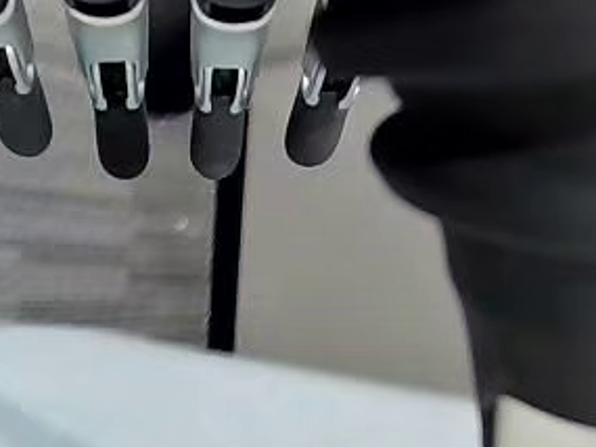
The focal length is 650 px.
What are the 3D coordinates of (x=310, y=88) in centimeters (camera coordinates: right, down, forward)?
(0.2, -3.4, 17.6)

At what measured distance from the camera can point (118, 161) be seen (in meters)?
0.179

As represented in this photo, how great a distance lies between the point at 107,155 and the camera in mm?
178

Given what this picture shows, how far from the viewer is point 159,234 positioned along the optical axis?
0.987m

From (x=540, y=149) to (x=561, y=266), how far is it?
0.046ft

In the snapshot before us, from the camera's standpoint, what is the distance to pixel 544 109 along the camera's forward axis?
0.064 meters

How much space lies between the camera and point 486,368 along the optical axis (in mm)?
92

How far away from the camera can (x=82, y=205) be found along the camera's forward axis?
2.878 ft

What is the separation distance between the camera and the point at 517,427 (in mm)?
94

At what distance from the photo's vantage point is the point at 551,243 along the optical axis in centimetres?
7.0

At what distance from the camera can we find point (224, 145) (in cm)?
18.1

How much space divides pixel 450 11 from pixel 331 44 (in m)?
0.014

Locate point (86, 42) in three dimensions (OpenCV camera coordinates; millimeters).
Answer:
(-46, -40, 141)

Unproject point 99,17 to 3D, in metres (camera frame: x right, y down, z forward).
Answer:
(-0.040, -0.042, 0.132)
